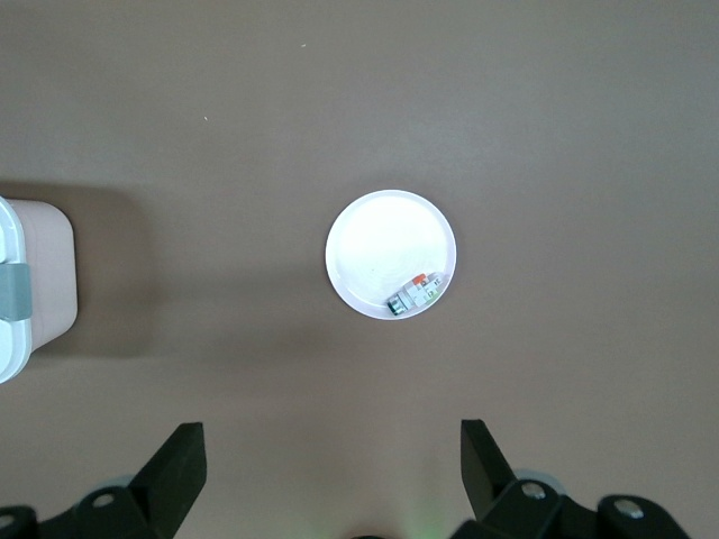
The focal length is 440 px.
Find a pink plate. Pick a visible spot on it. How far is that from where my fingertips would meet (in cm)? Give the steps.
Where the fingertips would meet: pixel (333, 429), depth ≈ 16.4 cm
Pink plate: pixel (371, 240), depth ≈ 62.6 cm
Forward = object depth - fingertip depth = 62.6 - 16.4 = 46.2 cm
Right of the fingertips ≈ 2.4 cm
Down from the fingertips ≈ -10.3 cm
Straight-line distance = sqrt(forward^2 + right^2 + down^2) = sqrt(46.2^2 + 2.4^2 + (-10.3)^2) = 47.4 cm
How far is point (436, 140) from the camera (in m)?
0.607
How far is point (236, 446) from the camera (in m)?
0.678
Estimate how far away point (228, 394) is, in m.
0.665
